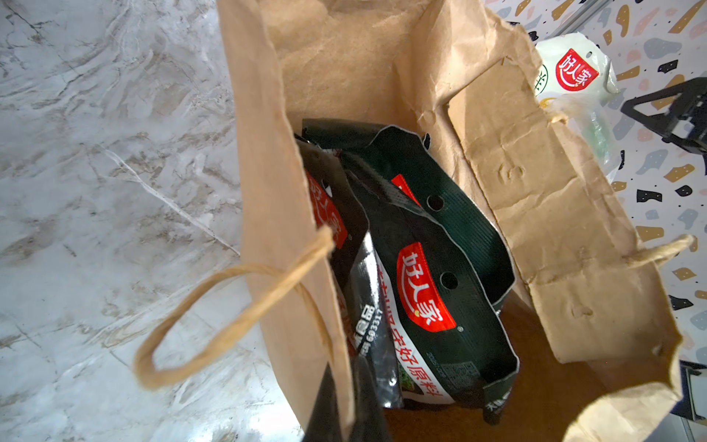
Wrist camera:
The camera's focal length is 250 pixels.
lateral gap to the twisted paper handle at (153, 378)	left 206mm
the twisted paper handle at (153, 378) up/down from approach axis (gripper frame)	down 159mm
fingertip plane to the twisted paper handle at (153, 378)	103mm
